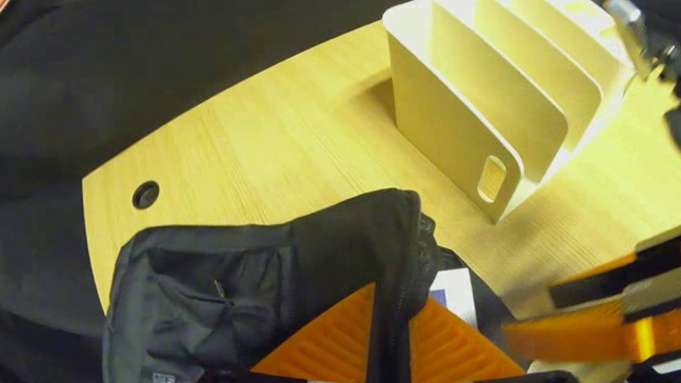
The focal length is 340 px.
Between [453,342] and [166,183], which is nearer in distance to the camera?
[453,342]

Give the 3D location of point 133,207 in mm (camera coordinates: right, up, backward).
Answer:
(-329, -36, -460)

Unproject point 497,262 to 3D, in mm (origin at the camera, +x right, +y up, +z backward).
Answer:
(171, -94, -339)

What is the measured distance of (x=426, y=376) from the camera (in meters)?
0.09

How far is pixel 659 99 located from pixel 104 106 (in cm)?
98.6

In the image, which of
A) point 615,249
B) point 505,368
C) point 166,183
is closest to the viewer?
point 505,368

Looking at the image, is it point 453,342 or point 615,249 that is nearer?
point 453,342

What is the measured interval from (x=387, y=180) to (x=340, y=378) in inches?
13.73

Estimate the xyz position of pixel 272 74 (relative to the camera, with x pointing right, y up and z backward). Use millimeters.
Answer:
(-128, 235, -561)

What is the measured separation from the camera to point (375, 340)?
0.338 ft

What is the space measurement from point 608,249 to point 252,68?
629 millimetres

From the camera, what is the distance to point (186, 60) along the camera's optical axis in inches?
17.57

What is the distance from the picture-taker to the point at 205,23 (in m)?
0.41

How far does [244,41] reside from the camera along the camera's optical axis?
47.8cm

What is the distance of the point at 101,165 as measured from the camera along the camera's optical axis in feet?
1.68

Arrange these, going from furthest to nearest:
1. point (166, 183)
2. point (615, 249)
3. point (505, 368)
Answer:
point (166, 183) → point (615, 249) → point (505, 368)

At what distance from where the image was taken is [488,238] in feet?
1.17

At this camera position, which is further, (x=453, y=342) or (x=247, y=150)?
(x=247, y=150)

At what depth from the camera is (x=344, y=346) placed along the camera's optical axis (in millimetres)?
100

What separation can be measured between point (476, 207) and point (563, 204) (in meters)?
0.12

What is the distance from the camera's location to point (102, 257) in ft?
1.38

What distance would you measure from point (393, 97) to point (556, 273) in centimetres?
36.4

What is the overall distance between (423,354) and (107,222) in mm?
543
